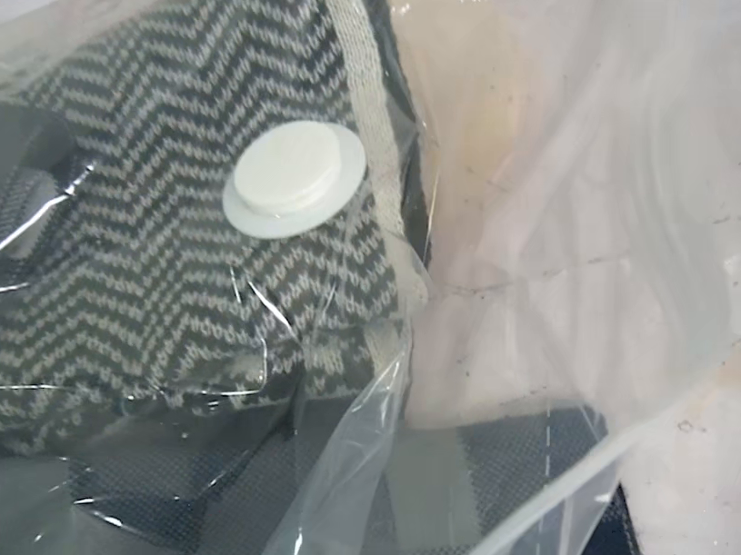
Question: Judging by the image, how wide do you think the round white valve cap at x=303, y=163 is (cm)?
Answer: ~5.6 centimeters

Question: The round white valve cap at x=303, y=163 is how far from the camera (cm)?
Answer: ~22.2 centimeters

